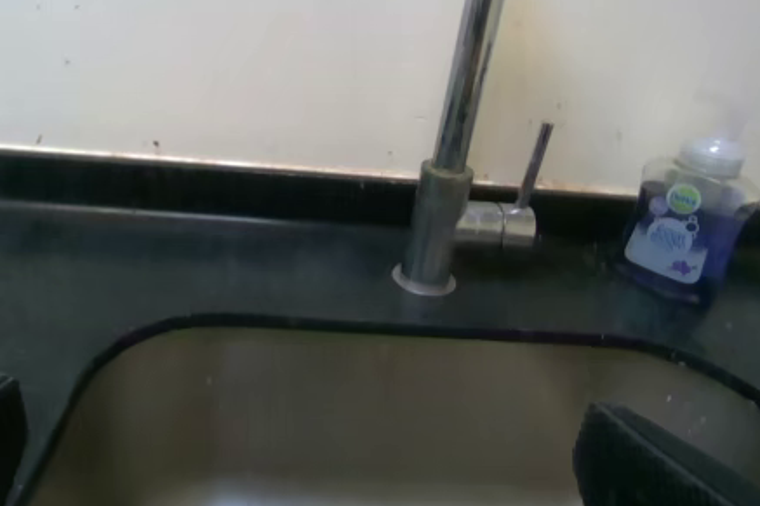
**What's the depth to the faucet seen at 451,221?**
Estimated at 39.8cm.

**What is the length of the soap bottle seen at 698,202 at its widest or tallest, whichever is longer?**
I make the soap bottle seen at 698,202 about 12.5cm.

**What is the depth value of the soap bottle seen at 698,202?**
Close to 42.1cm.

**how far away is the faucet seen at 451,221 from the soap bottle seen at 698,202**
My estimate is 19.3cm.

